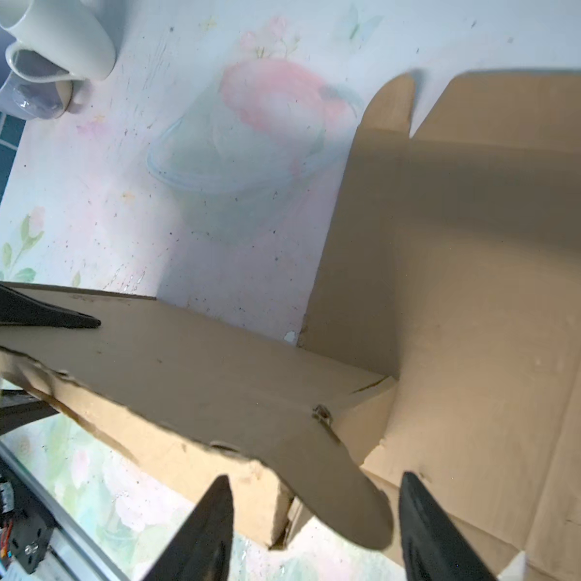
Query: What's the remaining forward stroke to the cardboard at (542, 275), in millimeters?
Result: Around 161 mm to go.
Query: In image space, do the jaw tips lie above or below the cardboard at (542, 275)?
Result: The jaw tips appear below the cardboard at (542, 275) in the photo.
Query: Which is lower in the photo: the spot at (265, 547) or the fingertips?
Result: In the photo, the spot at (265, 547) appears lower than the fingertips.
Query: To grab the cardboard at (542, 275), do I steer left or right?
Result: From what I can see, right.
